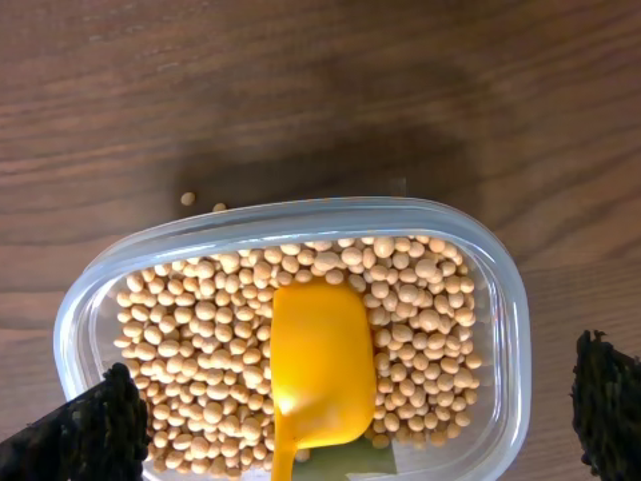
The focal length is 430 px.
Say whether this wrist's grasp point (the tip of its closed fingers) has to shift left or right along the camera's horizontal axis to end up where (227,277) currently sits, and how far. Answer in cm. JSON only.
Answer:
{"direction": "left", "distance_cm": 3.9}

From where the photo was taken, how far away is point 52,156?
20.6cm

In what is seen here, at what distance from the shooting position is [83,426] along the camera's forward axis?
0.078 metres

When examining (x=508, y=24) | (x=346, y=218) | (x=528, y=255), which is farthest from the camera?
(x=528, y=255)

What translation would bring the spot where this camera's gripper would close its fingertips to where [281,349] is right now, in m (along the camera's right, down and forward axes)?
(-0.018, 0.004, 0.058)

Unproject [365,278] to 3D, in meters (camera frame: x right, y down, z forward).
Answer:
(0.017, 0.014, 0.159)

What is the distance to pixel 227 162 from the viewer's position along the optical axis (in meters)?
0.204

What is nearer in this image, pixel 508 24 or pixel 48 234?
pixel 508 24

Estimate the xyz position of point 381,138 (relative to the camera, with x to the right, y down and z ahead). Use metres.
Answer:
(0.028, -0.047, 0.199)

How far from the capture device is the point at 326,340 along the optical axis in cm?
15.3

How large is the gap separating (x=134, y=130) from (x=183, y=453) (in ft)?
0.464

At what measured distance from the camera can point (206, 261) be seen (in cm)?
16.1

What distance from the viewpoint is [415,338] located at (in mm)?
167

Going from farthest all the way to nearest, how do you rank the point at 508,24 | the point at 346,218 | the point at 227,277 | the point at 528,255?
the point at 528,255
the point at 508,24
the point at 227,277
the point at 346,218

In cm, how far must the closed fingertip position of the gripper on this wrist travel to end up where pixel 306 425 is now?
6.7

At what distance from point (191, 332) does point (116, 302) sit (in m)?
0.029

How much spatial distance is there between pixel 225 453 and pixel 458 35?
0.661 ft

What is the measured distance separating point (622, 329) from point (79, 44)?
0.978 feet

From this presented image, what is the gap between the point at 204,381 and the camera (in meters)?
0.170

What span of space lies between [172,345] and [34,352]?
116 mm

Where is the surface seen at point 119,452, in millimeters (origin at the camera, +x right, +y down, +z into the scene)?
(-41, 43, 90)

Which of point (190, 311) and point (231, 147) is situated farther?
point (231, 147)

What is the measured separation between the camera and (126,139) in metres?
0.203

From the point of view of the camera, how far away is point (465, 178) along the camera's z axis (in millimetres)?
202

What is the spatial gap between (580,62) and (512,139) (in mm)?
44

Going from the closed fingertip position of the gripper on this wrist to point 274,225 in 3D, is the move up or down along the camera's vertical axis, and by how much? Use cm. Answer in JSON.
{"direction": "up", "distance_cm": 3.9}

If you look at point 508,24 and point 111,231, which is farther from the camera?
point 111,231
